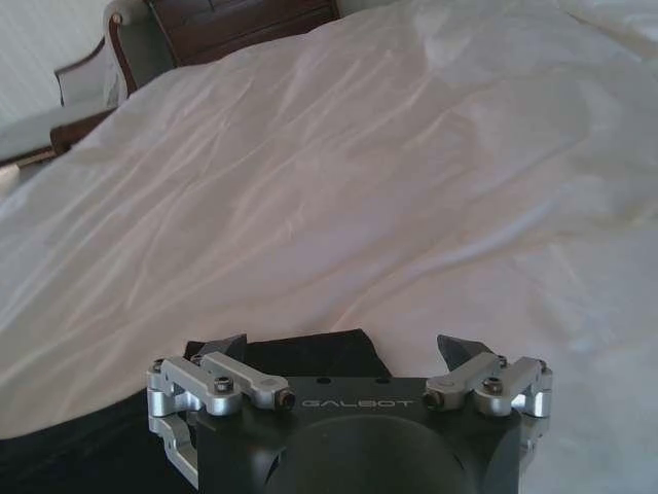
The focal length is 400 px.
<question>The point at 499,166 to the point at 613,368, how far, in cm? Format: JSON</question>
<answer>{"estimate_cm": 22.9}</answer>
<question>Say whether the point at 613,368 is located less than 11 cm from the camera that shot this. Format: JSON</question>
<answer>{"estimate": false}</answer>
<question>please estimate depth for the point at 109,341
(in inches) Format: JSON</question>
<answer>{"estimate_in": 14.2}</answer>
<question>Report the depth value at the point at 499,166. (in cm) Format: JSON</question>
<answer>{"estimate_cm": 39.4}</answer>
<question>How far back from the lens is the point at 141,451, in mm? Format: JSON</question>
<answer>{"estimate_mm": 265}</answer>
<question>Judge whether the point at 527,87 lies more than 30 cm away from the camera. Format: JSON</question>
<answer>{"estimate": true}</answer>
